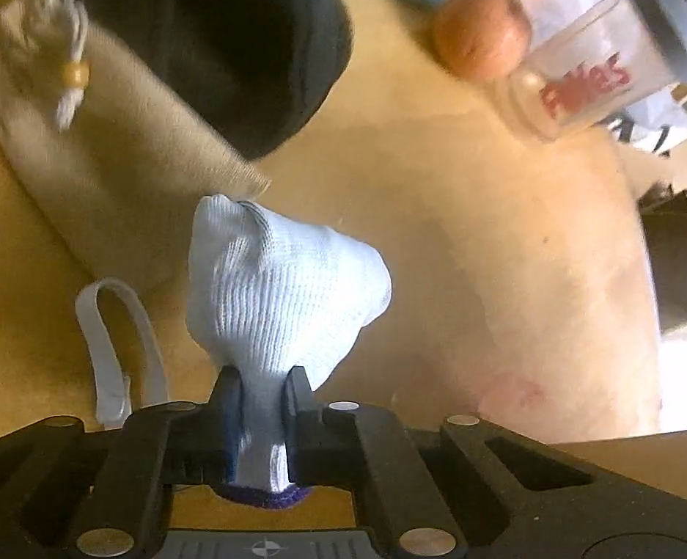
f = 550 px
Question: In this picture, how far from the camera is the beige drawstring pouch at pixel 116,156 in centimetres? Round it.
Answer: 19 centimetres.

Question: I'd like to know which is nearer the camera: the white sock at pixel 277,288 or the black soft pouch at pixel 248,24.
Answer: The white sock.

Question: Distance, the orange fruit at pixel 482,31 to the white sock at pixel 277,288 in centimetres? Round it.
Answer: 30 centimetres.

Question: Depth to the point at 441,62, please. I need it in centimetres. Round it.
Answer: 38 centimetres.

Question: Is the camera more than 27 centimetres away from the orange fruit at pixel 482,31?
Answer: Yes.

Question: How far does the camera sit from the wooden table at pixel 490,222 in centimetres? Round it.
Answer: 36 centimetres.

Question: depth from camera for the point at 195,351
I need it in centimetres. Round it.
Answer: 23 centimetres.

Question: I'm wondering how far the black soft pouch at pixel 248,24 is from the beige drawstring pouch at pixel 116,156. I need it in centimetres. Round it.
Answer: 7 centimetres.

